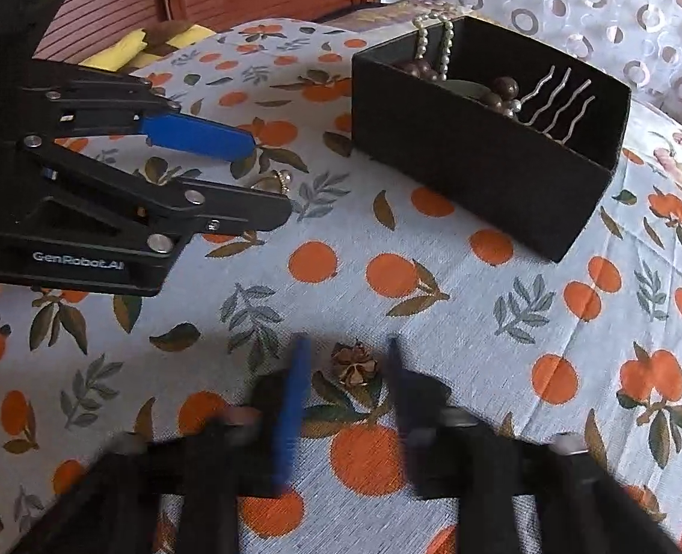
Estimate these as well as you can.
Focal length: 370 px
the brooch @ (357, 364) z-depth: 13.0 cm.
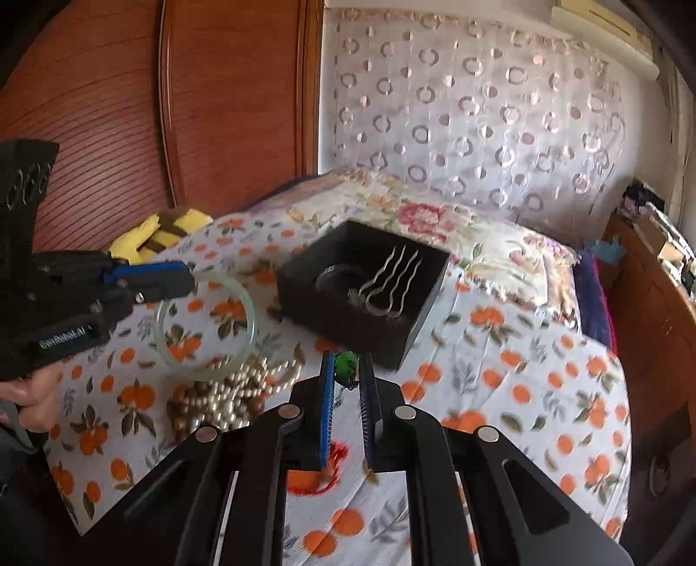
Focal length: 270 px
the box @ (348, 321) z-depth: 21.0 cm.
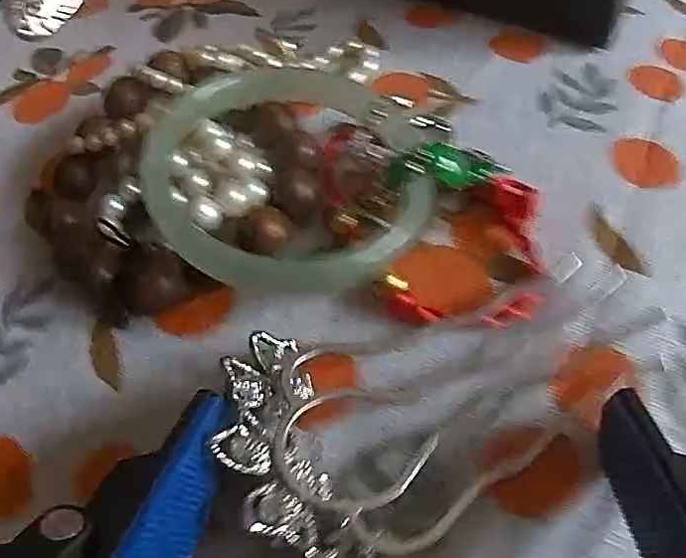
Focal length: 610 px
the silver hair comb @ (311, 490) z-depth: 11.3 cm.
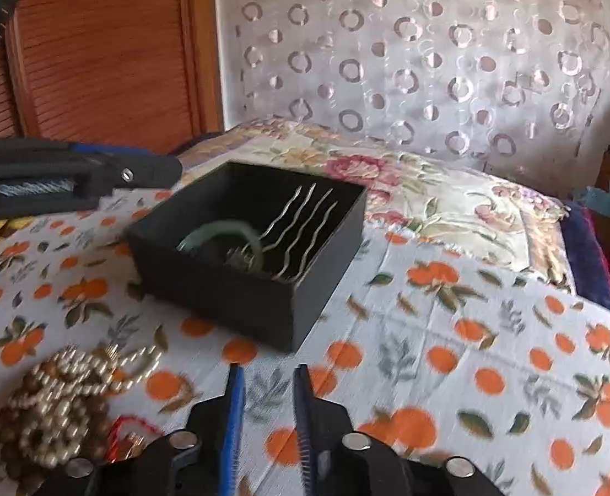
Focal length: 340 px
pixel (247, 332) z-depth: 19.6 cm.
